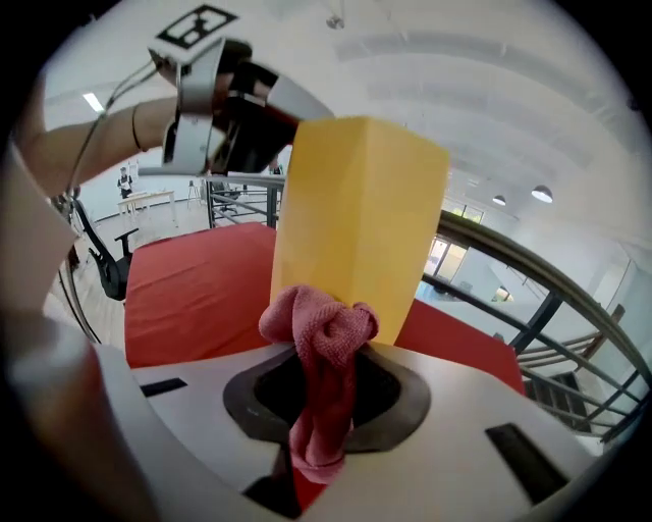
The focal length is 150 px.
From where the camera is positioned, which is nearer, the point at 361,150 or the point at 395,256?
the point at 361,150

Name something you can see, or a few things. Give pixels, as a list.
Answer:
- bunched cloth (321, 327)

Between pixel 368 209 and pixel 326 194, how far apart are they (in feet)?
0.097

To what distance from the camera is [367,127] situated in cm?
7.0

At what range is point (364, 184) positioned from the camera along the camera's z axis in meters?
0.078

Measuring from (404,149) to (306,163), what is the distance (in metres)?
0.071

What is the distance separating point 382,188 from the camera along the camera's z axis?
0.083m

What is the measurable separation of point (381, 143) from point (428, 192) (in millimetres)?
51

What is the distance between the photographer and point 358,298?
0.096 m

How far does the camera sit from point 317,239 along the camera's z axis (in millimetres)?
103

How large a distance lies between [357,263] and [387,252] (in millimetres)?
26

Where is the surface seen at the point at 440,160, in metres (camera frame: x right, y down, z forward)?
(0.086, -0.078, 0.090)

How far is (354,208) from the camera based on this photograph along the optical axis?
0.083 m

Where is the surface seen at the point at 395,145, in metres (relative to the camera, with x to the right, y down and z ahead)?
(0.042, -0.072, 0.078)

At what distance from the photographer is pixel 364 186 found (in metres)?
0.079

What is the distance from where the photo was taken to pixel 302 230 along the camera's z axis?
11.4cm

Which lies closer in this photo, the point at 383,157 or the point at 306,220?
the point at 383,157
